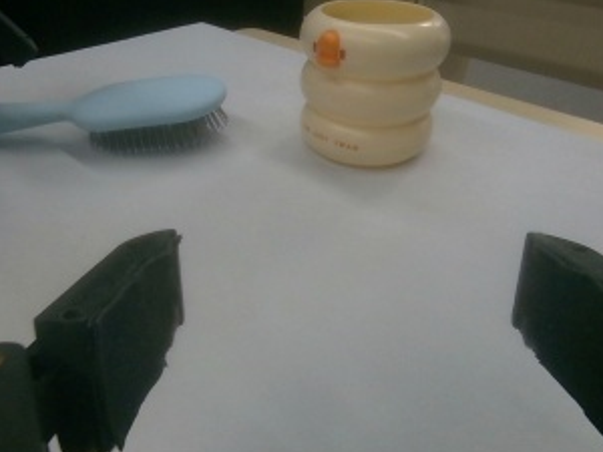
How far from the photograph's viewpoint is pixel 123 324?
7.2cm

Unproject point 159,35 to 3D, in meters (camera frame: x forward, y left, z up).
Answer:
(0.580, 0.188, 0.254)

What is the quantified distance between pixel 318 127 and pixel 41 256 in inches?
7.68

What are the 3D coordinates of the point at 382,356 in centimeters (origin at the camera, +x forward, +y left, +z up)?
(19.7, -3.7, -5.9)

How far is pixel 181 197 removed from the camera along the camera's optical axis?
29.1 cm

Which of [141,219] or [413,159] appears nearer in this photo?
[141,219]

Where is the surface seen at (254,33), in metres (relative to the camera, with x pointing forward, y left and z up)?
(0.655, 0.071, 0.291)

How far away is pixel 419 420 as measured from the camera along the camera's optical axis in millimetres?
174

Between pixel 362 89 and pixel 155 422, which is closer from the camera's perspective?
pixel 155 422

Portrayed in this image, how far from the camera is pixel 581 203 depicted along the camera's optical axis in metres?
0.295

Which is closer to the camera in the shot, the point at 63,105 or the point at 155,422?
the point at 155,422

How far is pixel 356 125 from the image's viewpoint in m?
0.302

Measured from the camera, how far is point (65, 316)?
0.065 m

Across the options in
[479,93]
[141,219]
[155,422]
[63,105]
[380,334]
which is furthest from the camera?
[479,93]

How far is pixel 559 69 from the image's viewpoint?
4.959 feet

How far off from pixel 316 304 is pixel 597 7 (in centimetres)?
164.8

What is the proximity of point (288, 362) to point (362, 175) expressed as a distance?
0.538 feet

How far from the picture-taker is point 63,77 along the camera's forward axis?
0.455 m

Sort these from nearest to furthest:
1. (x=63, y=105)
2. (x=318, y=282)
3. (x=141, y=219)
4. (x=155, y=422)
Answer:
(x=155, y=422) → (x=318, y=282) → (x=141, y=219) → (x=63, y=105)

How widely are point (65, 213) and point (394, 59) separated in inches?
9.01

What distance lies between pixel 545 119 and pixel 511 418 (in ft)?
1.231

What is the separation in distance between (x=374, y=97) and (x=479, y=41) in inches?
63.21

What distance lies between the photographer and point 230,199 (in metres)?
0.290
